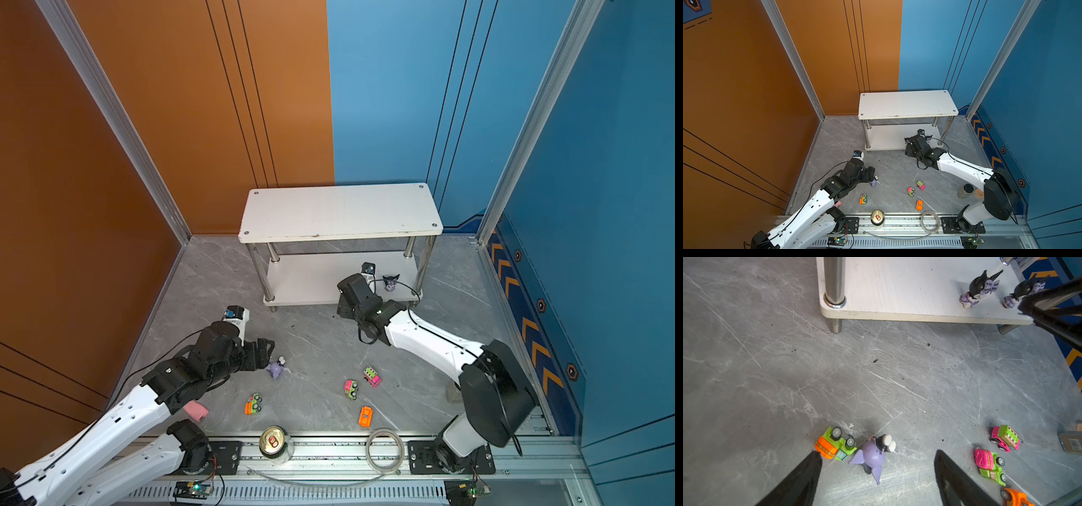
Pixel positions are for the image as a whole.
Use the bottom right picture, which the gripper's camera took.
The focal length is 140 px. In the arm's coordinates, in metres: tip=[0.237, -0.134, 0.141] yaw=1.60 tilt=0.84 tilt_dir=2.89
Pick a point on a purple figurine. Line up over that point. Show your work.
Purple figurine: at (872, 456)
Where the gripper would land: (854, 445)
Error right in the image ≈ 0.025 m
Error up in the image ≈ -0.014 m
Image right, in the arm's axes = (cos(yaw), sin(yaw)) = (cos(1.60), sin(1.60)) = (-0.029, 1.000)
Image up, in the arm's axes = (-sin(yaw), cos(yaw)) = (-1.000, -0.029)
Move = error right × image right + error up × image up = 0.025 × (-0.029, 1.000) + (-0.014) × (-1.000, -0.029) = (0.013, 0.025) m
Target = tip + move = (0.237, -0.134) + (0.013, 0.025) = (0.250, -0.109) m
Length of the move = √(0.013² + 0.025²) = 0.028 m
Already lined up (within 0.02 m)? 0.028 ≥ 0.02, so no
